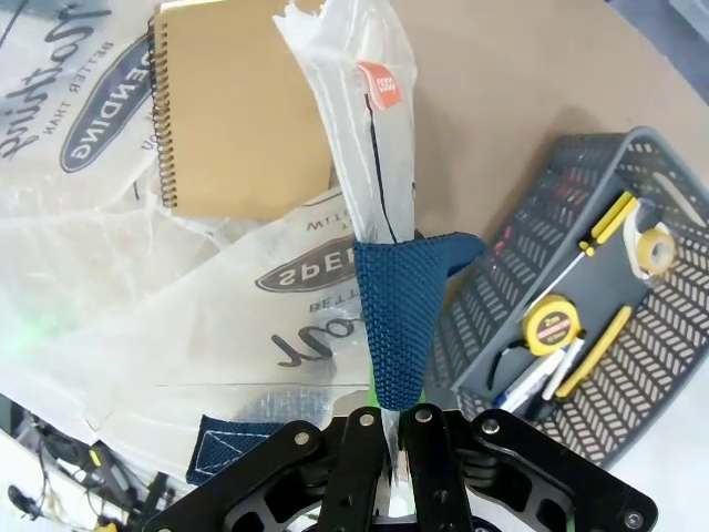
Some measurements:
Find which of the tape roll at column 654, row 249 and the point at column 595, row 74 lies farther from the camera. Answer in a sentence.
Between the point at column 595, row 74 and the tape roll at column 654, row 249, the one that lies farther from the camera is the tape roll at column 654, row 249.
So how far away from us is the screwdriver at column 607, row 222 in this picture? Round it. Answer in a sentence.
The depth of the screwdriver at column 607, row 222 is 13 inches.
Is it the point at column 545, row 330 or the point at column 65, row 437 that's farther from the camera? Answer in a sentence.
Of the pair the point at column 545, row 330 and the point at column 65, row 437, the one farther out is the point at column 65, row 437.
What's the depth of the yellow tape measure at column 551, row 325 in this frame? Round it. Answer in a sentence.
The scene depth at the yellow tape measure at column 551, row 325 is 15 inches.
